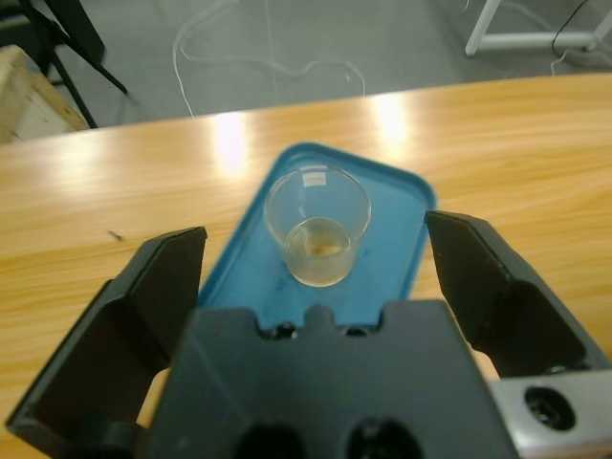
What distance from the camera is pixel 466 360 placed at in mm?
47

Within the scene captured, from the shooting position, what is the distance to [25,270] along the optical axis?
0.275 metres

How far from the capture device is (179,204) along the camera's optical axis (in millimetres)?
298

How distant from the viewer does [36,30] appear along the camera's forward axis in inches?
32.79

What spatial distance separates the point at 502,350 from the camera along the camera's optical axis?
80 millimetres

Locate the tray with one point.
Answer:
(399, 206)

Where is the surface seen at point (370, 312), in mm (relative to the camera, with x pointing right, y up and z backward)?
(51, -56, -248)

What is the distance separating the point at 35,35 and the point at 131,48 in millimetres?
916

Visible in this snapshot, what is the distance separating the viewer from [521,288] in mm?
71

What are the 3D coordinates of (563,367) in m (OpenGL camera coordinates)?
(0.055, -0.026, -0.061)

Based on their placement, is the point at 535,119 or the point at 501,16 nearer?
the point at 535,119

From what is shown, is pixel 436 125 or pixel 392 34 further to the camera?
pixel 392 34

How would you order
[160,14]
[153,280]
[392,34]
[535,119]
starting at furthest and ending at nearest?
[160,14]
[392,34]
[535,119]
[153,280]

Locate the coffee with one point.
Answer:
(321, 250)

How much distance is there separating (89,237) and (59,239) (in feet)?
0.105

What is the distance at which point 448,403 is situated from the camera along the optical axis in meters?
0.042

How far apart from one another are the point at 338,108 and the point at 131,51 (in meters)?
1.902

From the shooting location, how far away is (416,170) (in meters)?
0.304

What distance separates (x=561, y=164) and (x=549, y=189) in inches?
1.54
